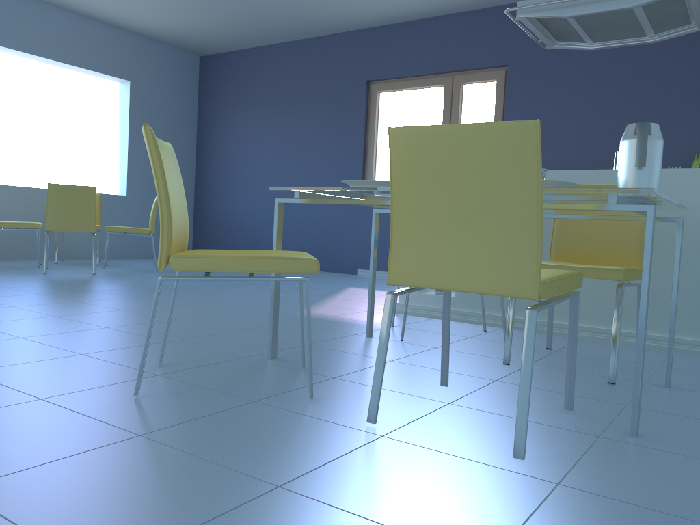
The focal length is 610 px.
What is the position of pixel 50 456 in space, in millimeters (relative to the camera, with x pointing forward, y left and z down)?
(1148, 568, 368)

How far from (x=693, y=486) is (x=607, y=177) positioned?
1.91 metres

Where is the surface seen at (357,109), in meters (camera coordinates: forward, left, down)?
(6.20, -0.08, -1.57)

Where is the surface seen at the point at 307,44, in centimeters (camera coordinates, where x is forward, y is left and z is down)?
(655, 46, -235)

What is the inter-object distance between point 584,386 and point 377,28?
4963 mm

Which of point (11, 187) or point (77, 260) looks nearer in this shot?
point (11, 187)

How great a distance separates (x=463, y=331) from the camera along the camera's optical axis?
293 cm

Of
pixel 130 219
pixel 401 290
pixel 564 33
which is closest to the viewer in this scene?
pixel 401 290

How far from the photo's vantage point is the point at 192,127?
24.5 feet

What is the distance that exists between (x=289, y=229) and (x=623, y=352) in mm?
4598

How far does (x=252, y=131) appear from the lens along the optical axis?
276 inches

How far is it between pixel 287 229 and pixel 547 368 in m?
4.83

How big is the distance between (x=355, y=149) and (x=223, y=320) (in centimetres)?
369

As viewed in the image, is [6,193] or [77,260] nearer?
[6,193]

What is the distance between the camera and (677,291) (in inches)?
76.7

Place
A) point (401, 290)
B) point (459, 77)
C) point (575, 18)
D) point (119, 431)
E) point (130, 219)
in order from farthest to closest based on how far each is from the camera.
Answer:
point (130, 219)
point (459, 77)
point (575, 18)
point (401, 290)
point (119, 431)

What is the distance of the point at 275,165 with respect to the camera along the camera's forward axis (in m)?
6.82

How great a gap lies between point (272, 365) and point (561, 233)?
128 centimetres

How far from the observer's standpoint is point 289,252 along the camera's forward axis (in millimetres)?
1850

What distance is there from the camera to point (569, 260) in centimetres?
244

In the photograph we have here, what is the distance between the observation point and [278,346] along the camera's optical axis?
2312 mm

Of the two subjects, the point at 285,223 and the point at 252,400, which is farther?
the point at 285,223

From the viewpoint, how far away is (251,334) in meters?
2.54
